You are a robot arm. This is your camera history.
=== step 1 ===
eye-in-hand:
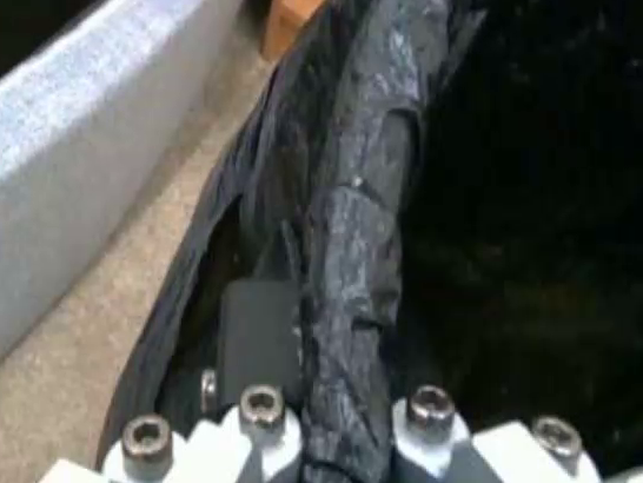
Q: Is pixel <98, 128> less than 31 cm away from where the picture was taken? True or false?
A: false
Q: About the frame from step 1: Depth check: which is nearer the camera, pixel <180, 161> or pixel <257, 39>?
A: pixel <180, 161>
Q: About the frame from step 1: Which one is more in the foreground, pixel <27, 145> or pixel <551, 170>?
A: pixel <551, 170>
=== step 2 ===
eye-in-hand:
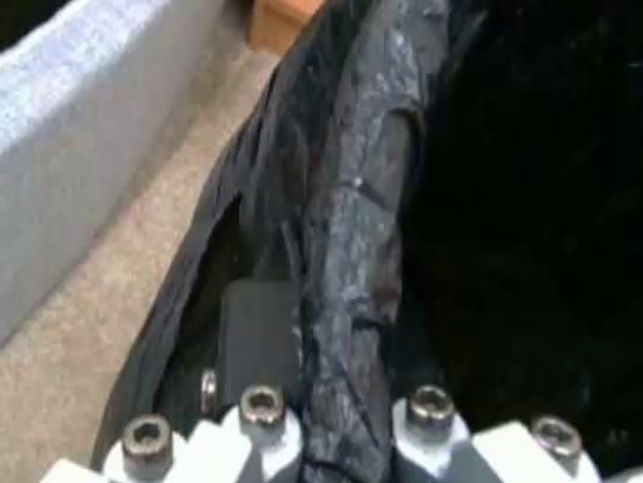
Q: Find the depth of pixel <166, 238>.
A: 56.6 cm
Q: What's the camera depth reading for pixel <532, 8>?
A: 19.2 cm
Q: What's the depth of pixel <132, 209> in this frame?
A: 57.3 cm
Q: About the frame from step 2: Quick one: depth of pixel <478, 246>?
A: 25.8 cm
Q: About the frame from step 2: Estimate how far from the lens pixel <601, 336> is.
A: 25.3 cm
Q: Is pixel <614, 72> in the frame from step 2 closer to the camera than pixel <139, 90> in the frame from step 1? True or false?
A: true
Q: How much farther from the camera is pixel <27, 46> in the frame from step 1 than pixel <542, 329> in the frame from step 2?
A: 10.9 cm
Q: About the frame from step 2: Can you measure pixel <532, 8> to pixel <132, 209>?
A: 46.2 cm
